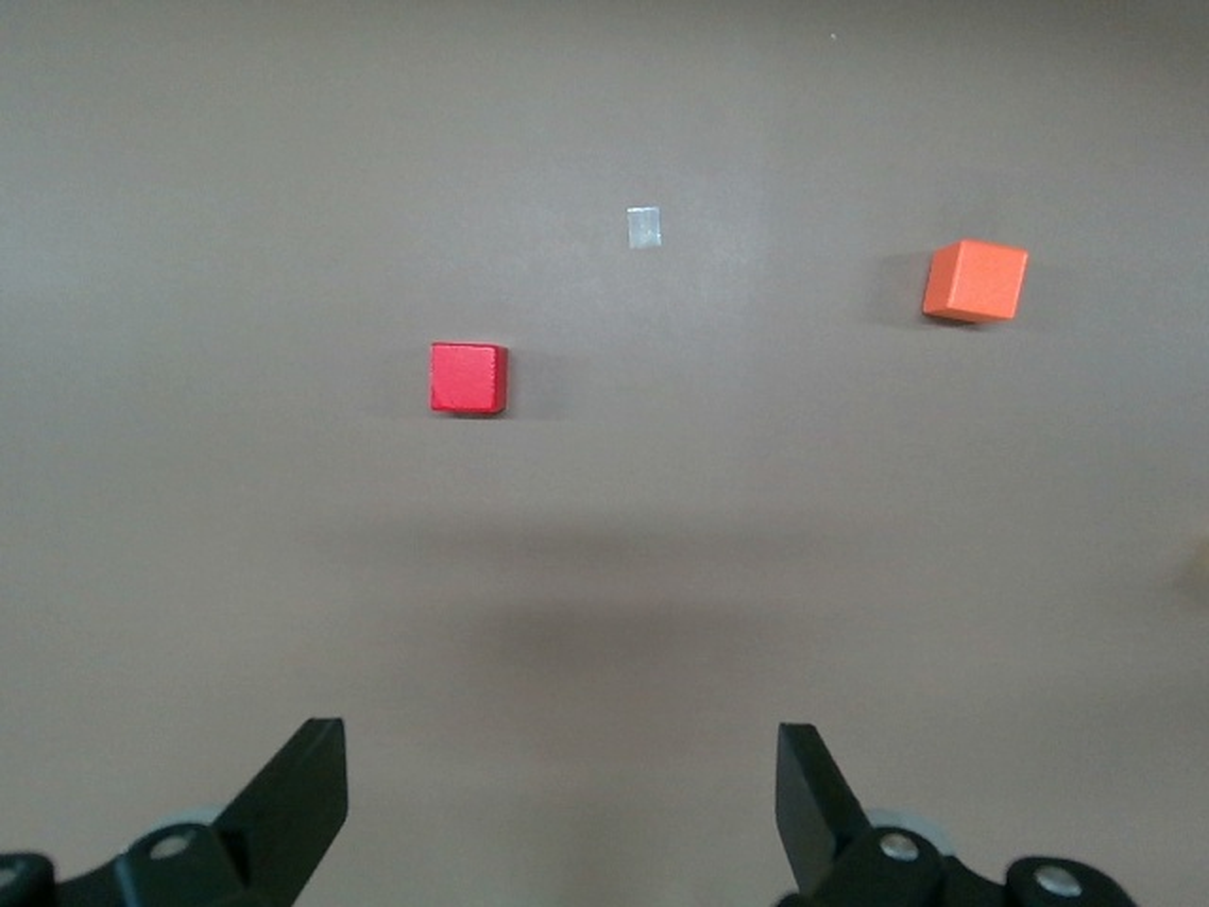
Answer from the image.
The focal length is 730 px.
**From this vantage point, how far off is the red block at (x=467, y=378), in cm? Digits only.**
53.3

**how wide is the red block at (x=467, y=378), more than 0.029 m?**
yes

